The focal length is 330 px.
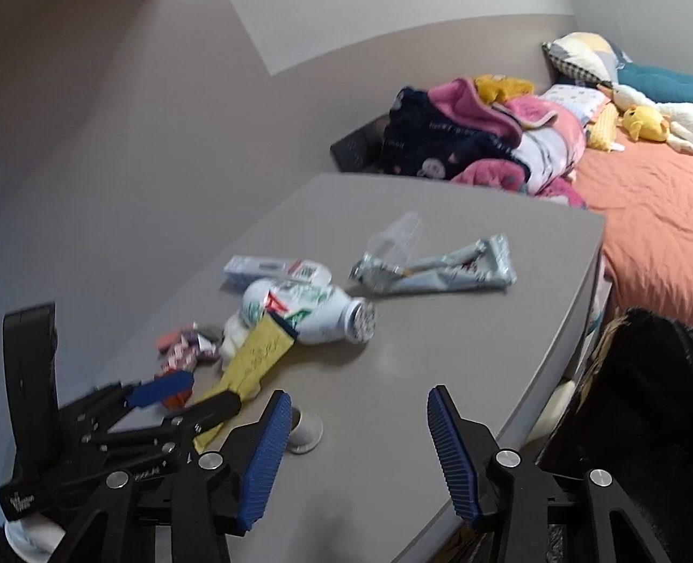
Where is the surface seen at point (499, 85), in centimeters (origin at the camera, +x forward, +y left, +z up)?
(66.1, -37.5, 50.6)

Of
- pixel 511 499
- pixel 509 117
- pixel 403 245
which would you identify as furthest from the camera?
pixel 509 117

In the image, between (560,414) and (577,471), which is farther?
(560,414)

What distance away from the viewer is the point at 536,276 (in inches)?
9.52

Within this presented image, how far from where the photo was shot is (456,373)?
21.2 cm

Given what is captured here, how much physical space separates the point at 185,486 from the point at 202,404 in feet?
0.415

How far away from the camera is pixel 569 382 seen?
1.403 ft

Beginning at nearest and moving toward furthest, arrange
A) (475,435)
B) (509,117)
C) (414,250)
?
(475,435)
(414,250)
(509,117)

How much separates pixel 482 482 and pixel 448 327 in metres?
0.184

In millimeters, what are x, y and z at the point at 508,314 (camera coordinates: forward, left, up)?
(229, -123, -23)

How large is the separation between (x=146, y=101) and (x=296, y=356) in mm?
435

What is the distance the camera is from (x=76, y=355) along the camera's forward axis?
396mm

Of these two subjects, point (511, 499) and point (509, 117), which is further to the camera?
point (509, 117)

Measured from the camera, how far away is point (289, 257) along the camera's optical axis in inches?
16.45

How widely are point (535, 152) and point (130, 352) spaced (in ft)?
2.733

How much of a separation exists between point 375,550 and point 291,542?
57mm

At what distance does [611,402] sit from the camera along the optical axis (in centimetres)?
30.7

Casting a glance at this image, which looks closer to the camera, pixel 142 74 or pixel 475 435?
pixel 475 435

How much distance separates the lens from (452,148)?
50.8 cm

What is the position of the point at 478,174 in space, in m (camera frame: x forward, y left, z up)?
(0.444, -0.192, 0.161)

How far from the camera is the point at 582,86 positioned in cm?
109.6

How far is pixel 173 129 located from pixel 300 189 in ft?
0.844

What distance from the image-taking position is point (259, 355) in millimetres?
243
